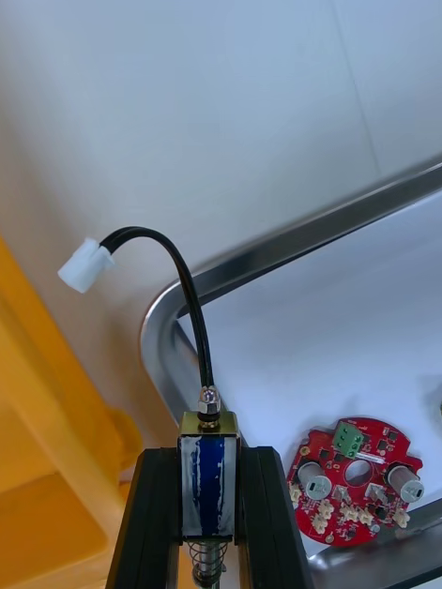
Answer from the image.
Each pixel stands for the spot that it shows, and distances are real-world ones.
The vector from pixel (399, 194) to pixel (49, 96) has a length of 172 mm.
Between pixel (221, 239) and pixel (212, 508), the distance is 135 mm.
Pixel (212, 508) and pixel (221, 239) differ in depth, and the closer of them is pixel (212, 508).
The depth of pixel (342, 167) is 194 mm.
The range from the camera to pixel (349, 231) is 179 mm.
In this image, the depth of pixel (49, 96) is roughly 171 mm.
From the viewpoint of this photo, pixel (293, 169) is 192 mm away.
